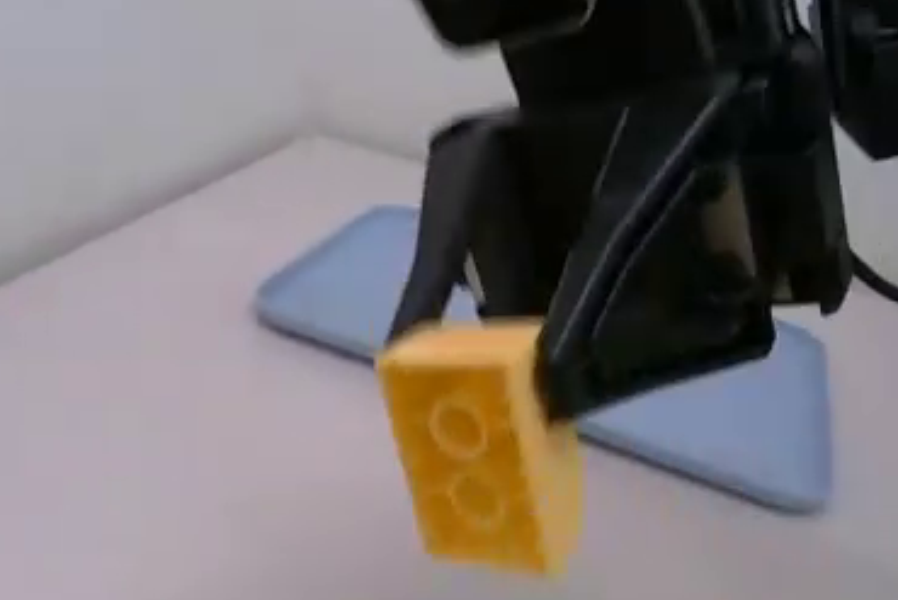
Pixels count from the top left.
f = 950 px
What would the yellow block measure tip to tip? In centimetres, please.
Probably 5.0 centimetres.
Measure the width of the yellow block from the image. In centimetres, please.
Roughly 3.4 centimetres.
